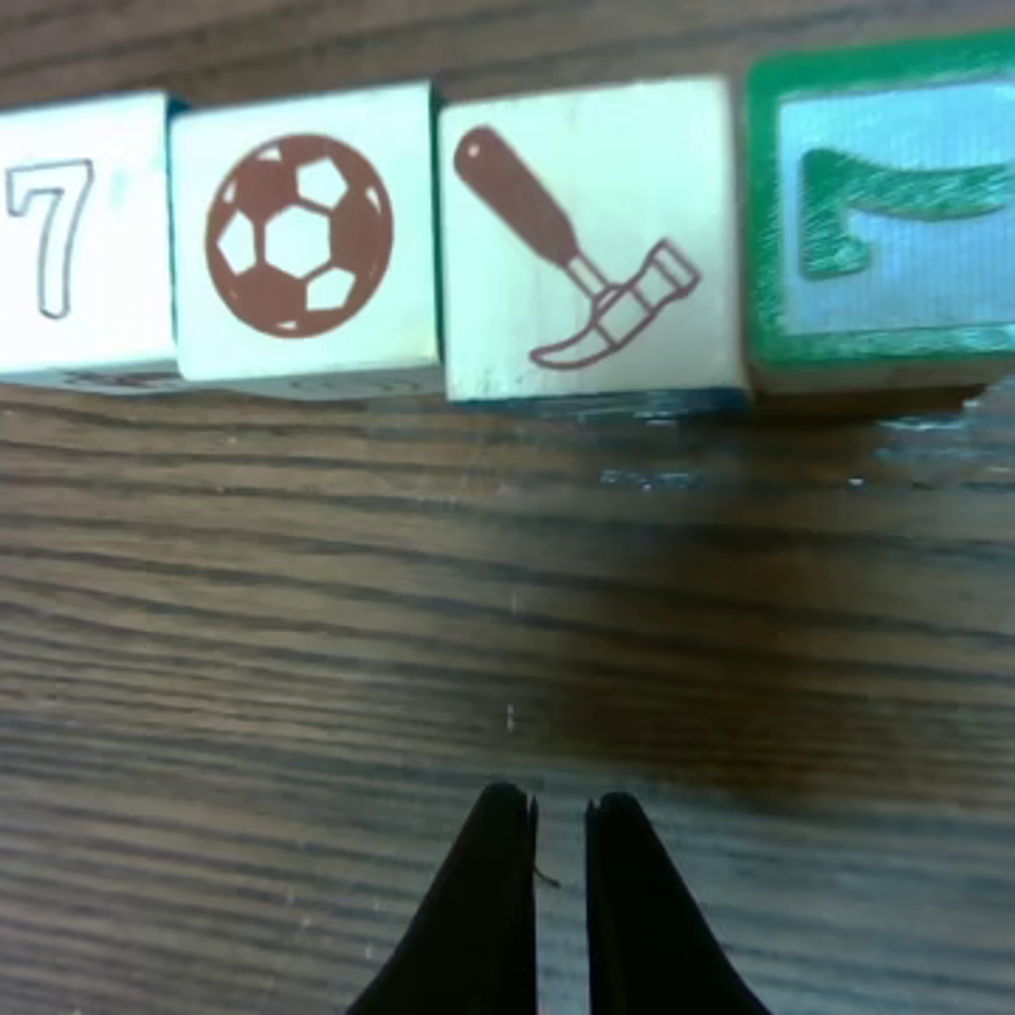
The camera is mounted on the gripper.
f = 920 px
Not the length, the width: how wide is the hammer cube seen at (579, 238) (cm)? About 2.9 centimeters
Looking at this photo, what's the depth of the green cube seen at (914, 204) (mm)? About 84 millimeters
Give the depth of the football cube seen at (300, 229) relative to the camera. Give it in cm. About 9.6 centimeters
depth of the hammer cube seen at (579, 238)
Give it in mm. About 90 millimeters
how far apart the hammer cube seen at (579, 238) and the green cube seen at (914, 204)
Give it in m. About 0.032 meters
